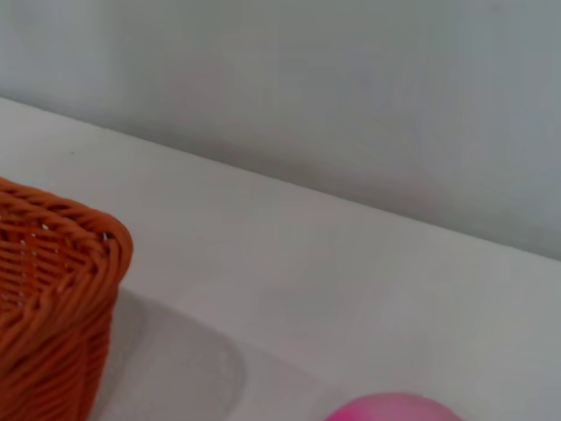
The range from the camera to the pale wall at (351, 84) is three hundred ninety-six millimetres.
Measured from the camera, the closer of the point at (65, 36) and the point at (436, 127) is the point at (436, 127).
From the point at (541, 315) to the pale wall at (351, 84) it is two hundred five millimetres.
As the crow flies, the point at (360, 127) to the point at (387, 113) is twenty-five millimetres.
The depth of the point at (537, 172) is three hundred seventy-eight millimetres.
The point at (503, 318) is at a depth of three hundred sixty-two millimetres.
